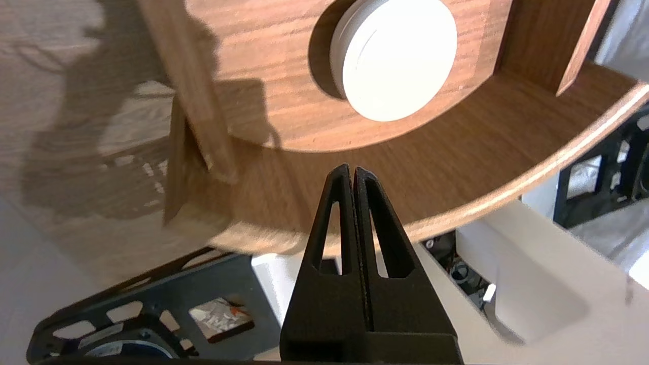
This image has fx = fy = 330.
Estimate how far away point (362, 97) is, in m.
0.22
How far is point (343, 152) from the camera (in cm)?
31.1
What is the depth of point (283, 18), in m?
0.23
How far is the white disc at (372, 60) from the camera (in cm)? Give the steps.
Real span: about 8.3 cm
Opposite edges: (329, 60), (454, 60)
Apparent span = 454 - 329 = 125 px
Distance = focal length * real span / apparent span = 330 * 8.3 / 125 = 21.9 cm
